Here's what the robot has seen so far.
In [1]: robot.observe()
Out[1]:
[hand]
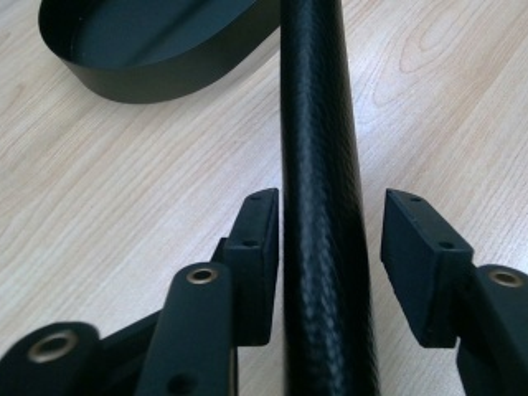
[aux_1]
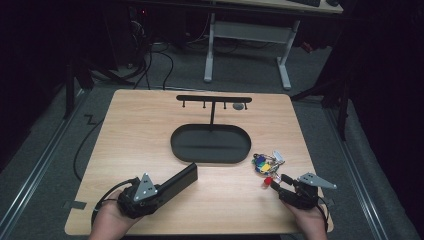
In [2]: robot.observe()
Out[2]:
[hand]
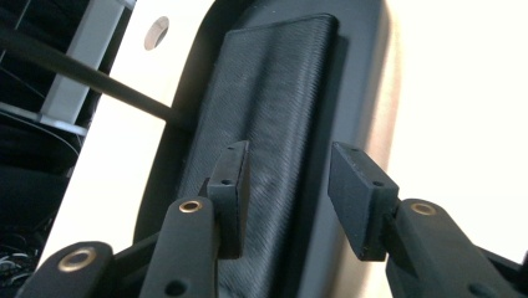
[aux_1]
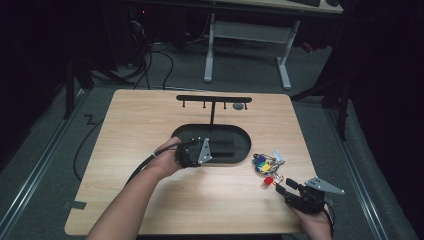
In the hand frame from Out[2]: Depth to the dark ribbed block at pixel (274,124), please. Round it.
0.18 m
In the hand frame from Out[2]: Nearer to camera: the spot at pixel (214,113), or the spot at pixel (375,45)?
the spot at pixel (375,45)
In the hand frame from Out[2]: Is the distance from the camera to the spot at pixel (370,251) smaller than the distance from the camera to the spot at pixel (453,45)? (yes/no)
yes
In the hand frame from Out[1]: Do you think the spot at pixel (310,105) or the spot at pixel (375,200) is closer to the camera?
the spot at pixel (310,105)
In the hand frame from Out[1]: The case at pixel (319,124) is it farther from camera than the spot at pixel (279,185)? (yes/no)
no
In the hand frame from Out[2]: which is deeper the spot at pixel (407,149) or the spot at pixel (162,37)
the spot at pixel (162,37)
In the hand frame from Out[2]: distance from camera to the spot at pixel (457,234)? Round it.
0.06 m
